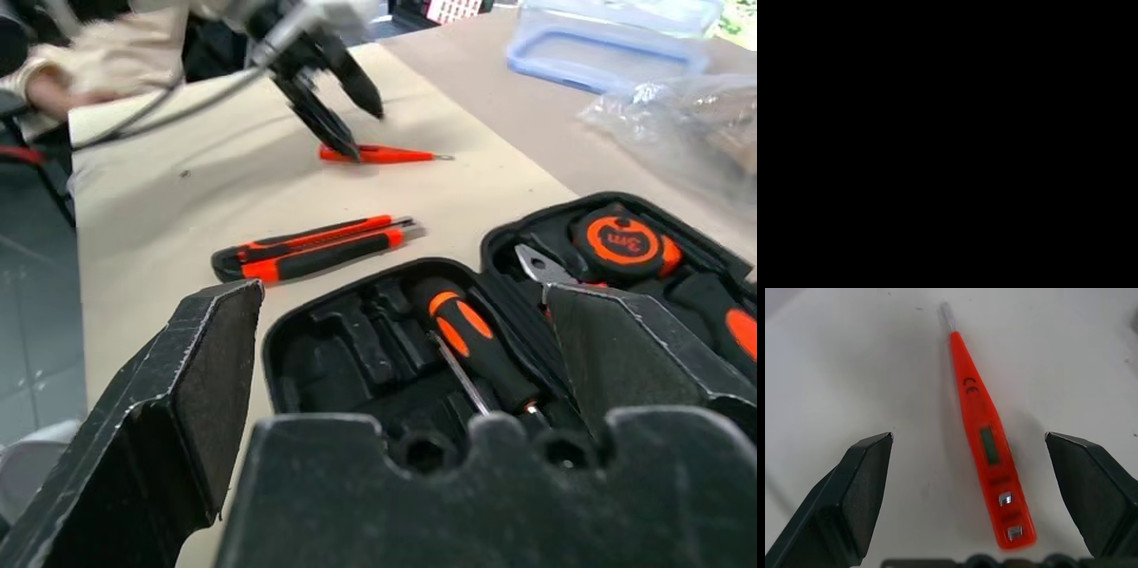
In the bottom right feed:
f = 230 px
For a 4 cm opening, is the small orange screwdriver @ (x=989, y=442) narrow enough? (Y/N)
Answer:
Y
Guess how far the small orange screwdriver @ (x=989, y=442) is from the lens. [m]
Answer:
0.101 m
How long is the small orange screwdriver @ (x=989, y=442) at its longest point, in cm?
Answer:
12.0 cm
